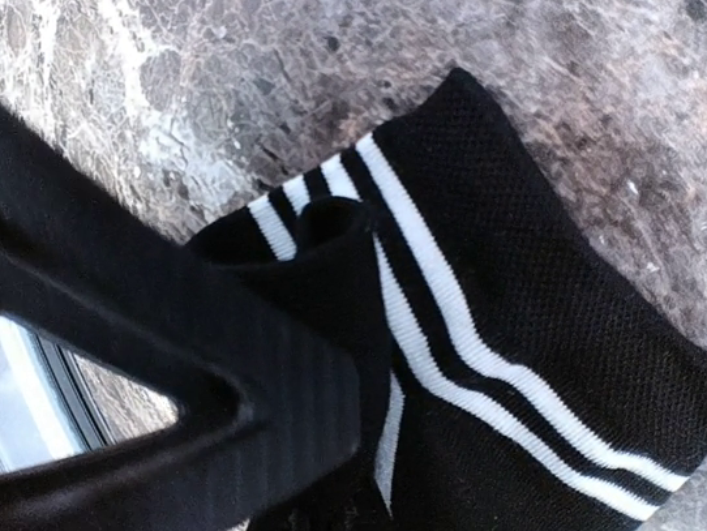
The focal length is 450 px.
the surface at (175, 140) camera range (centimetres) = 9.9
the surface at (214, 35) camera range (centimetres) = 8.5
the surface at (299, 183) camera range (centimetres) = 8.0
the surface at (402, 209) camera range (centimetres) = 6.5
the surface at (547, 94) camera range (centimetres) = 5.8
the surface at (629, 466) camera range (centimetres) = 5.4
